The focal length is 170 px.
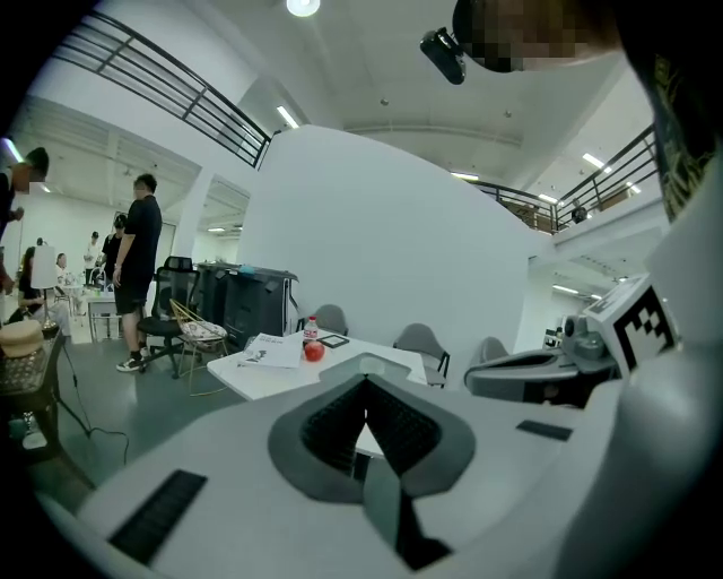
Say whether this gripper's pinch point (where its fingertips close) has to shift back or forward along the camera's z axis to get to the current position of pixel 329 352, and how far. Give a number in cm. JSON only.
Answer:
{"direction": "forward", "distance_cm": 63.8}

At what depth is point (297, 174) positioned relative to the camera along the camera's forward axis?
82.66 inches

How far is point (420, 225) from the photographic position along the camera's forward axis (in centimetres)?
164.3

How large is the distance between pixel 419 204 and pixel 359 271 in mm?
971

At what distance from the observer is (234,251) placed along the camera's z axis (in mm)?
5001

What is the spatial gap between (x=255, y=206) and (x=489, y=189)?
14.968ft

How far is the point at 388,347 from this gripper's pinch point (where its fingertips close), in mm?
887

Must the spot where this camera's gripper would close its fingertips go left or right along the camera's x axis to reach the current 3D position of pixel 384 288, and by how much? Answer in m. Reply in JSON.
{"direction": "right", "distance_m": 0.219}

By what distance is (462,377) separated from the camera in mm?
1491

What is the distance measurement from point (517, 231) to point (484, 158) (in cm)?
495.4

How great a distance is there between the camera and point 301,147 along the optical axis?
2129mm

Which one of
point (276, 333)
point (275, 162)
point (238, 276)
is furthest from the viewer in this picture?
point (275, 162)

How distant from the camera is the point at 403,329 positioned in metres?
1.660

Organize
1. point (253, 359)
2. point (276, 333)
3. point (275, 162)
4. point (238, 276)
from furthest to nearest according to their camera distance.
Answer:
point (275, 162) → point (276, 333) → point (238, 276) → point (253, 359)

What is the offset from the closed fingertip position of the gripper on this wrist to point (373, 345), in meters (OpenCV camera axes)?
(0.054, 0.265, 0.832)

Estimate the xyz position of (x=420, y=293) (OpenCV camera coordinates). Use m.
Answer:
(0.576, 0.037, 1.632)

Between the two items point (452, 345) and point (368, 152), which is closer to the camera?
point (452, 345)

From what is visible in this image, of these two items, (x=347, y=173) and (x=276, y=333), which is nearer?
(x=276, y=333)

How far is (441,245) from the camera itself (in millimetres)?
1588

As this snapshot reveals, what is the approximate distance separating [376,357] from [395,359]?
0.112 m

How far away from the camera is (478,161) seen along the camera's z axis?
4.142 metres

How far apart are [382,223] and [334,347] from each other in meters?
1.414

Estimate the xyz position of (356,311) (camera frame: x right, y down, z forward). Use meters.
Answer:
(-0.064, 0.232, 1.793)

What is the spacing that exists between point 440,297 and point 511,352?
38.59 inches

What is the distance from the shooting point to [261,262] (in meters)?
2.186

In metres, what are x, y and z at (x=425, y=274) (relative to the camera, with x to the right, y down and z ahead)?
(0.622, -0.154, 1.625)
